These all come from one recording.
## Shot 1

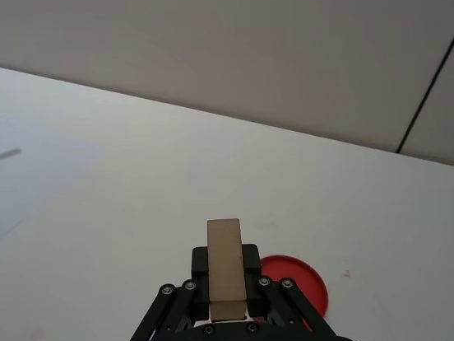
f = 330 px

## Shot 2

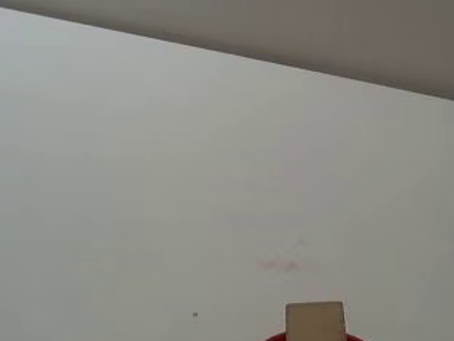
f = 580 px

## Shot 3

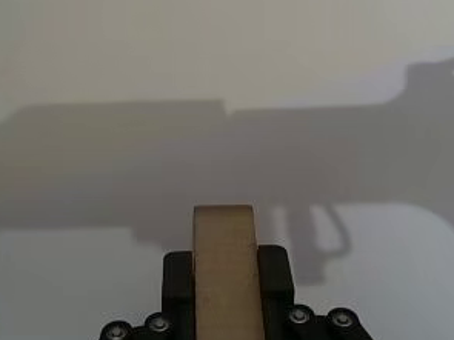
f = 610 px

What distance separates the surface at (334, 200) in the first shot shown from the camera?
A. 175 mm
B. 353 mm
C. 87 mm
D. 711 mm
B
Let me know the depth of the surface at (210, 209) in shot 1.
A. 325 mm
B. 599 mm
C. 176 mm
A
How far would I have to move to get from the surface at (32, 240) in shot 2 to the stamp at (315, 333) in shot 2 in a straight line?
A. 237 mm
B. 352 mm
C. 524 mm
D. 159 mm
D
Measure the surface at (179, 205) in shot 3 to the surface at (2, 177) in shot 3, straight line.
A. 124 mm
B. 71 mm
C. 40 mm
B
